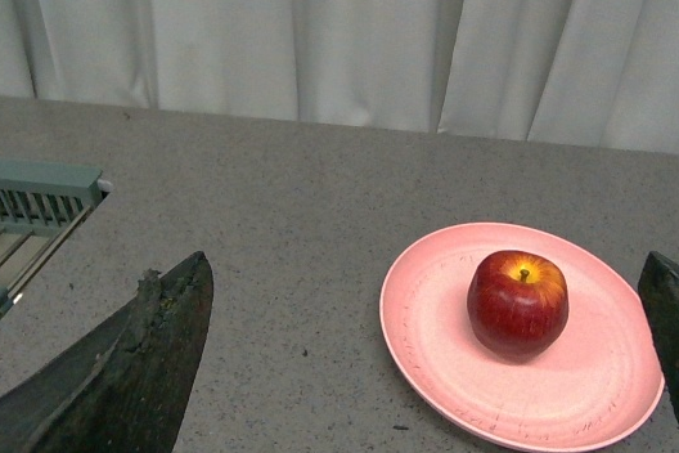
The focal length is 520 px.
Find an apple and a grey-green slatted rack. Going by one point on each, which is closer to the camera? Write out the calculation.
Apple: pixel (516, 304), depth ≈ 36.9 cm
Grey-green slatted rack: pixel (27, 196), depth ≈ 61.2 cm
Compare the depths: 36.9 < 61.2
Closer: apple
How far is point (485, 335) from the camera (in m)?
0.39
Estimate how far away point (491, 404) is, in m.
0.38
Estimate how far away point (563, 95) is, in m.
0.68
